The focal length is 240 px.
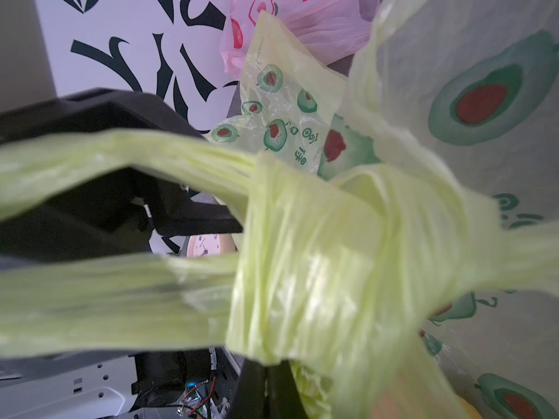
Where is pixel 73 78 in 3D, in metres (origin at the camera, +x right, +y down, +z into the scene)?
(-0.374, -0.224, 0.419)

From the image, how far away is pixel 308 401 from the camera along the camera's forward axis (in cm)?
7.6

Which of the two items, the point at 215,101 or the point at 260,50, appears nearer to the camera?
the point at 260,50

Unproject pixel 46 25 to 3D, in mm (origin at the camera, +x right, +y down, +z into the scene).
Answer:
(-385, -284, 379)

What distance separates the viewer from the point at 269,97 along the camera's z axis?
420 mm

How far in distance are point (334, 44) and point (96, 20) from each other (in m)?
0.424

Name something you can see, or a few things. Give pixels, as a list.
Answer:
- knot [314,254]

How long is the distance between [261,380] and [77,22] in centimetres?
59.3

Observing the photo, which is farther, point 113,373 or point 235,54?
point 235,54

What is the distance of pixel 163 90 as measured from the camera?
0.522 meters

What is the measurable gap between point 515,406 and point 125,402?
0.421 m

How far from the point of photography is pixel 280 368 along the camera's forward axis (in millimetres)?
75

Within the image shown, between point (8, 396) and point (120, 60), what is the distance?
0.509m

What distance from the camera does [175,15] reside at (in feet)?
1.607

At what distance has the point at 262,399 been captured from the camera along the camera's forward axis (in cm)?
6.8

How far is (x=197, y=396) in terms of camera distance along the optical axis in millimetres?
396

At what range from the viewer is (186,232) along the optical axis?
0.396 feet
